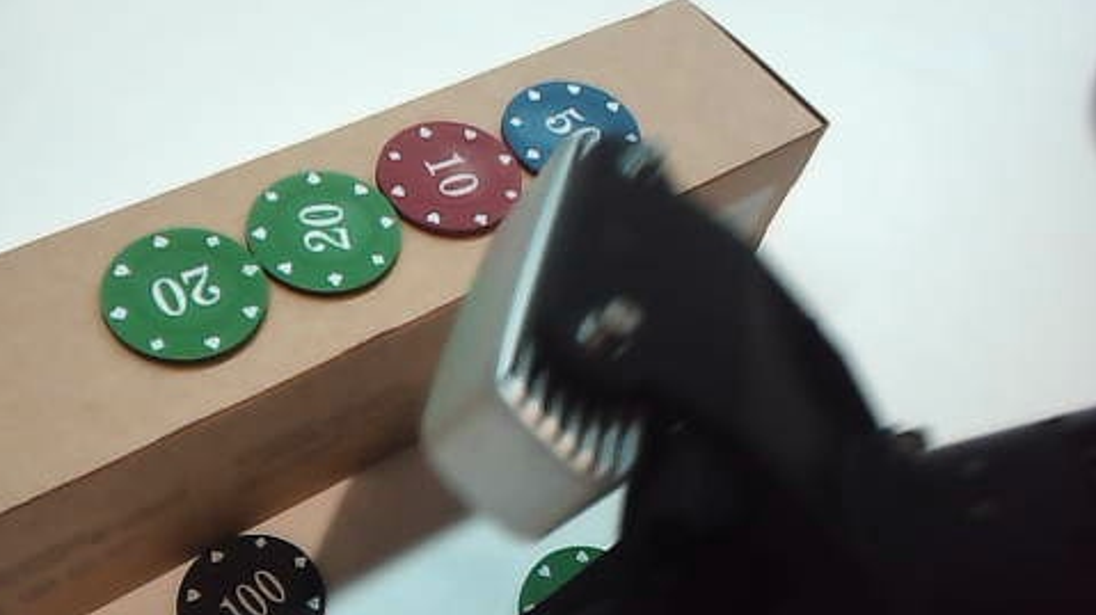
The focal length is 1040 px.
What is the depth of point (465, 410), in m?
0.134
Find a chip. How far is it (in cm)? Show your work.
Position in the image: (252, 593)
Edge pixels: (177, 605), (323, 605)
Span in pixels = 323 − 177 = 146 px
Physical span ≈ 3.8 cm
Depth = focal length × physical span / span in pixels = 1040 × 3.8 / 146 = 27.1 cm
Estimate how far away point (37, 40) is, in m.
0.370
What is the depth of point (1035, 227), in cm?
38.6
